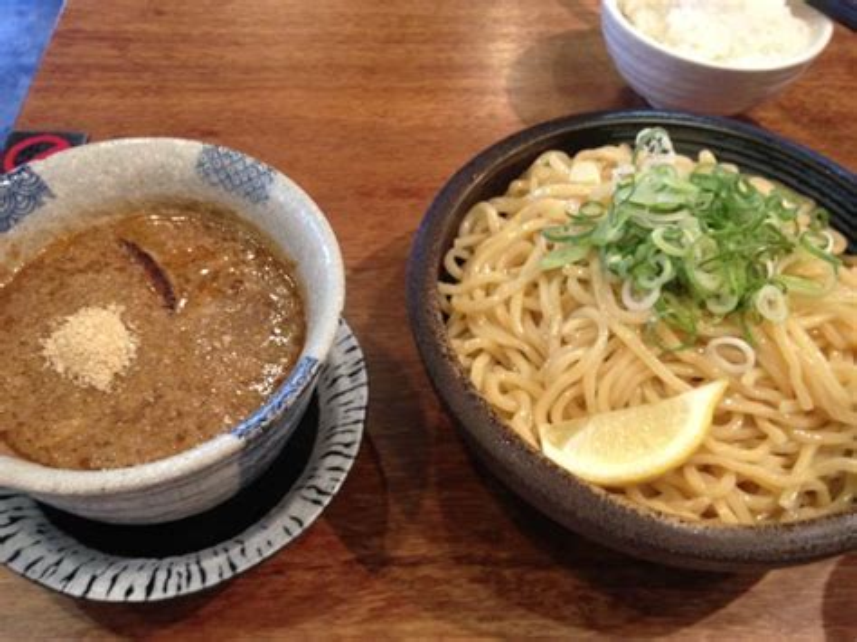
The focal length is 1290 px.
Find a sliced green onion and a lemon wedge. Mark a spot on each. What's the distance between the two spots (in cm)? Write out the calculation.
Sliced green onion: pixel (695, 241), depth ≈ 54.8 cm
Lemon wedge: pixel (633, 438), depth ≈ 52.3 cm
Difference across the image ≈ 8.7 cm
Depth difference = 54.8 - 52.3 = 2.5 cm
Total distance = √(difference across the image² + depth difference²) = √(8.7² + 2.5²) = 9.1 cm
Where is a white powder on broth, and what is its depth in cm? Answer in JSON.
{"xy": [91, 348], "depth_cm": 49.8}
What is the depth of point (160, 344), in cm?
50.5
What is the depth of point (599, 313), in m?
0.557
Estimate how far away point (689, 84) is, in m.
0.685
